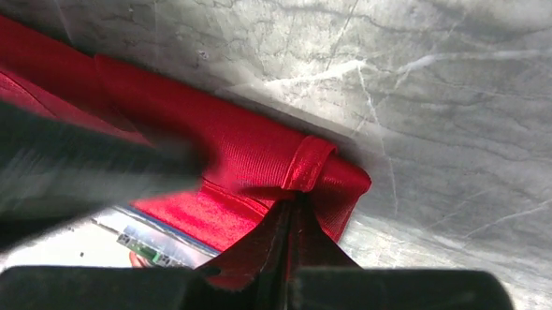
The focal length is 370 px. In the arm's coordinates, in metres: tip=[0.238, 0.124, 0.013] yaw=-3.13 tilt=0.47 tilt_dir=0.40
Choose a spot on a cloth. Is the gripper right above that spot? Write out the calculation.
Cloth: pixel (265, 161)
Going straight down, the gripper lands at: (299, 192)
Error right in the image ~ -0.002 m
Error up in the image ~ 0.047 m
Image right, in the arm's axes = (cos(yaw), sin(yaw)) = (cos(-3.13), sin(-3.13)) = (-1.000, -0.012)
Image up, in the arm's axes = (-sin(yaw), cos(yaw)) = (0.012, -1.000)
Move = error right * image right + error up * image up = -0.002 * (-1.000, -0.012) + 0.047 * (0.012, -1.000) = (0.003, -0.047) m
Goal = tip + move = (0.238, 0.124) + (0.003, -0.047) = (0.241, 0.077) m
Distance to move = sqrt(0.003**2 + (-0.047)**2) = 0.047 m
Lined up (within 0.02 m)? 0.047 >= 0.02, so no
